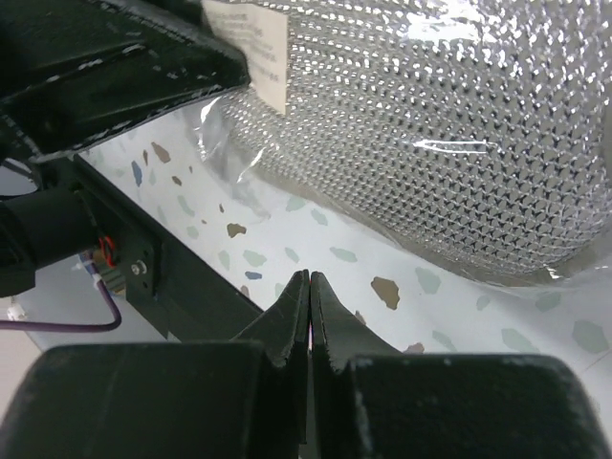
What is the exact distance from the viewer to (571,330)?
0.495 ft

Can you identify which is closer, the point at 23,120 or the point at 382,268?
the point at 23,120

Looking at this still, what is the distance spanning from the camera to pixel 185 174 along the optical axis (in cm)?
25.9

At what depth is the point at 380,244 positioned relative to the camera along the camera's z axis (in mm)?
189

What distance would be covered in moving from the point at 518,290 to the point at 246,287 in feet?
0.576

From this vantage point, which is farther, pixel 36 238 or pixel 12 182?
pixel 12 182

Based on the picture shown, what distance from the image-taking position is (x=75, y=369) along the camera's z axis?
0.032 meters

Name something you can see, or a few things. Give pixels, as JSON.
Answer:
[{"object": "scourer", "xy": [449, 125]}]

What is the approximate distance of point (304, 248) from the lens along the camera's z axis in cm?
22.1

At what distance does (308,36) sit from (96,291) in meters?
0.428

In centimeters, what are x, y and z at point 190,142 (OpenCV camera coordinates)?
(-8.0, -6.1, 24.3)

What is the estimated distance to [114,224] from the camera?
328 mm

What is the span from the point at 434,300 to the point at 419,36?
0.396 feet

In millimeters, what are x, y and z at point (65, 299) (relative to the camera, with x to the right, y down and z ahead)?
(-339, 88, 509)

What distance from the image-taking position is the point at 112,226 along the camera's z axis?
1.081ft

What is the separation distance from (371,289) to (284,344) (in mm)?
131

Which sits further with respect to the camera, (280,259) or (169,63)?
(280,259)

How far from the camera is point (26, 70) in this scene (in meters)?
0.118
